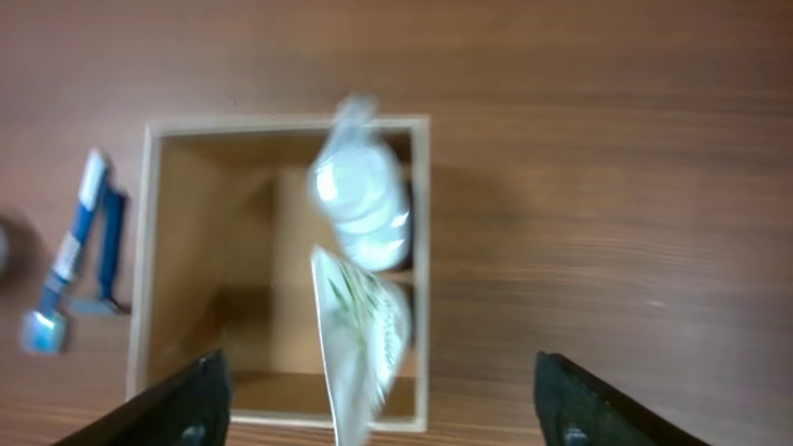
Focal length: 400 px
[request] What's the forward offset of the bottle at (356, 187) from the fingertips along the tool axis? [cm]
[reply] Around 10.8 cm
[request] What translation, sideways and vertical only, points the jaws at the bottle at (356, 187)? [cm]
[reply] Left by 1.8 cm; up by 0.7 cm
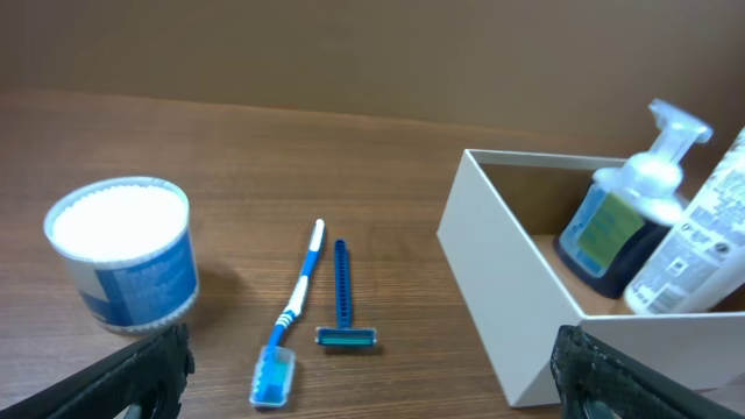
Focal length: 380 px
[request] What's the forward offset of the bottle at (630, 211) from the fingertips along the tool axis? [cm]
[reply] Around 21.7 cm
